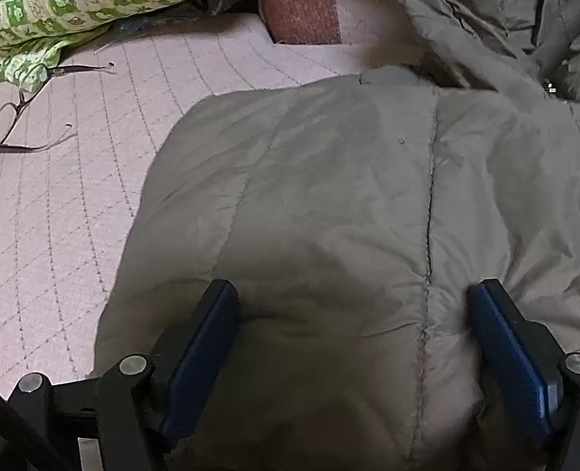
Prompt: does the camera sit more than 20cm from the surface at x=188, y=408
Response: nope

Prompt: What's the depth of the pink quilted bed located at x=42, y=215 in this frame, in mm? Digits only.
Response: 262

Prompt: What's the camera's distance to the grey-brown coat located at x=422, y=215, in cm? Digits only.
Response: 12.5

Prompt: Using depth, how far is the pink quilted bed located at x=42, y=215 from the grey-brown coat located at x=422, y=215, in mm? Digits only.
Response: 277

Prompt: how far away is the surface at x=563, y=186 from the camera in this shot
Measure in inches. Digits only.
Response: 4.6

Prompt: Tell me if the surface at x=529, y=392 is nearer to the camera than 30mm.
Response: nope

